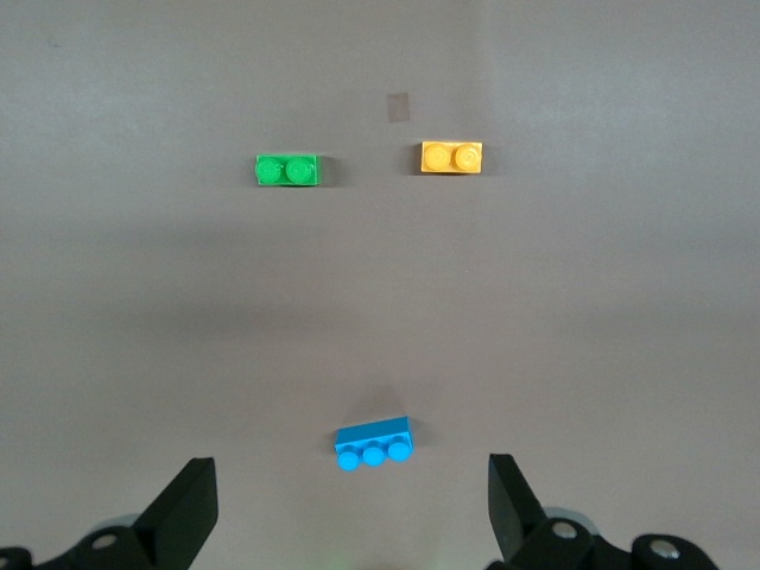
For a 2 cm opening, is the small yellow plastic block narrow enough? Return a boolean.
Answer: False
